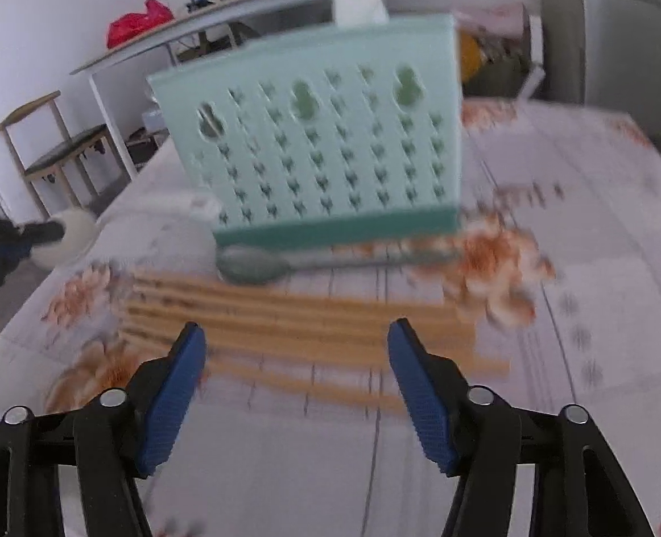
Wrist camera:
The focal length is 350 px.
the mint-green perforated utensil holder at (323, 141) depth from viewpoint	20 cm
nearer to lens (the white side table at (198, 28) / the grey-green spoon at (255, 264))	the grey-green spoon
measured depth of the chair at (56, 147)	129 cm
